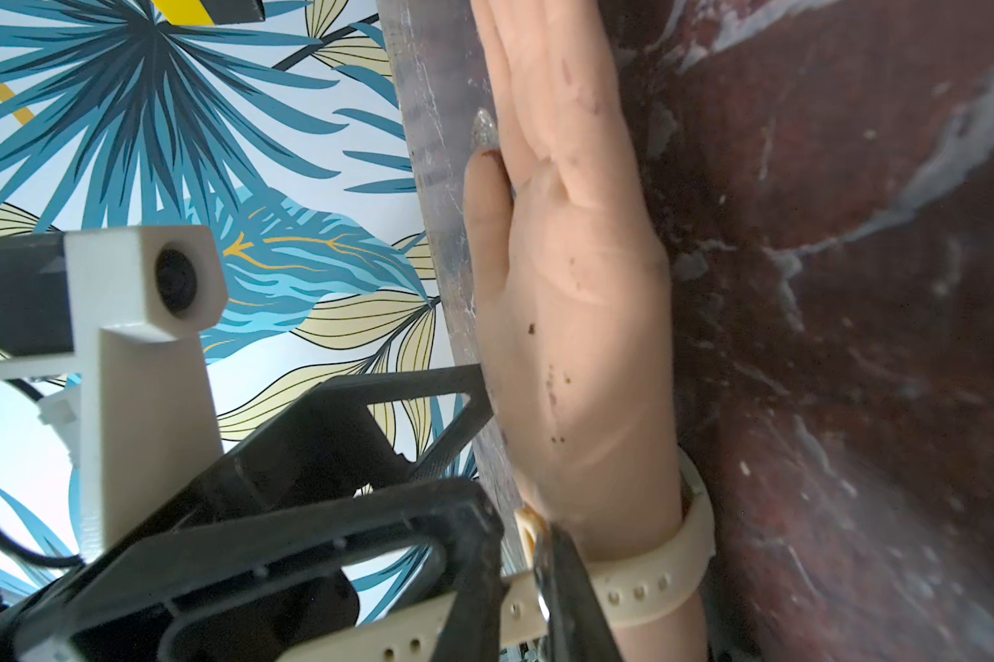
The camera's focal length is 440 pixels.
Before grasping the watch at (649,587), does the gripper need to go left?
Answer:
No
